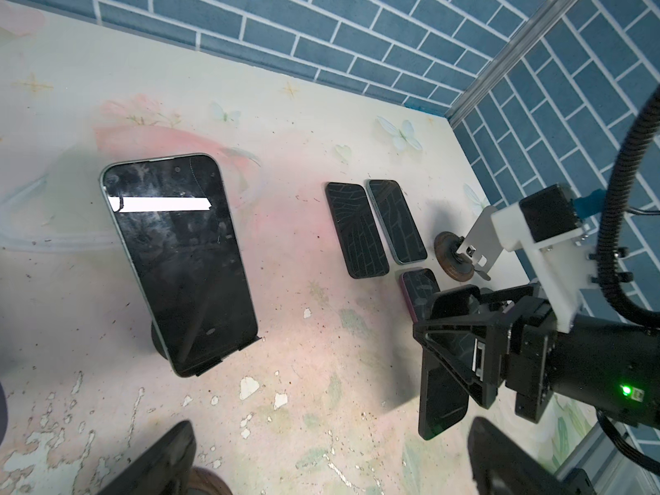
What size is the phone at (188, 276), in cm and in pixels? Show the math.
Actual size ≈ 14.7 cm
Edge pixels: (155, 159), (214, 365)
Size in the image = sqrt((214 - 155)^2 + (365 - 159)^2) = 214 px
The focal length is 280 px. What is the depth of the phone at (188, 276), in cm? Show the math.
Distance = focal length * actual size / size in the image = 280 * 14.7 / 214 = 19.2 cm
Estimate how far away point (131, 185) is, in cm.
16.8
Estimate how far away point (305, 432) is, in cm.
28.6
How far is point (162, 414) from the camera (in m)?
0.240
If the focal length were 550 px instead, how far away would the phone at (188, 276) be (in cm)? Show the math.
Distance = focal length * actual size / size in the image = 550 * 14.7 / 214 = 37.8 cm
